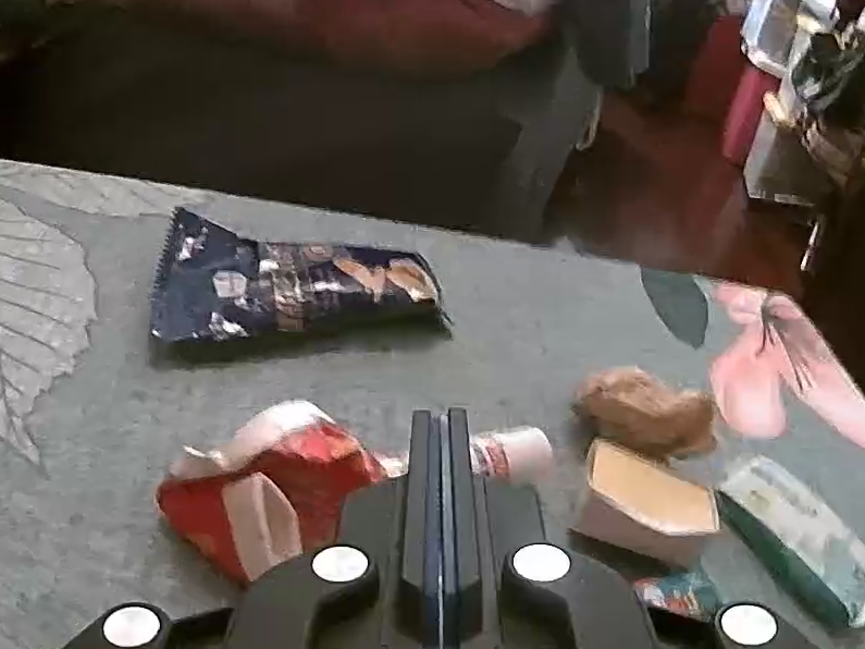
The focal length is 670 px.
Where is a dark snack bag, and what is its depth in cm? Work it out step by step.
Position in the image: (223, 289)
Edges: (157, 273), (393, 318)
Apparent size = sqrt((393 - 157)**2 + (318 - 273)**2) = 240 px
Actual size ~ 10.2 cm
Depth = focal length * actual size / apparent size = 670 * 10.2 / 240 = 28.5 cm
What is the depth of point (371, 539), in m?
0.09
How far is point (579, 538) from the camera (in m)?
0.22
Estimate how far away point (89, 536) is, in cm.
17.3
